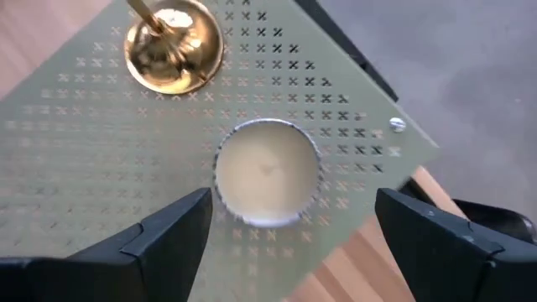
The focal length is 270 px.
<question>The round patterned cup within 3 cm of the fingers' ends?</question>
<answer>no</answer>
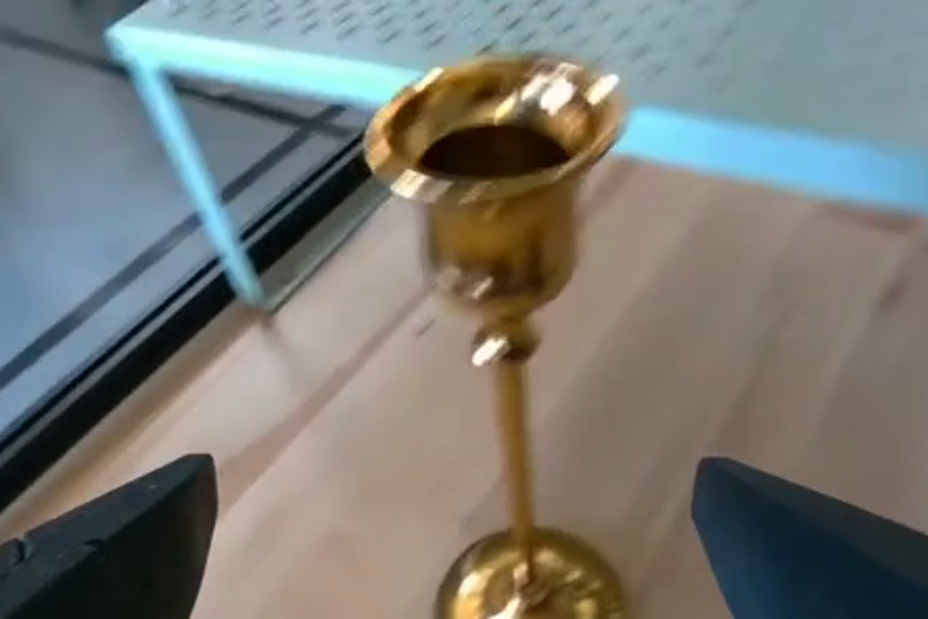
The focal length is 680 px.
<question>The gold holder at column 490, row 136 within 3.5 cm of the fingers' ends?</question>
<answer>no</answer>
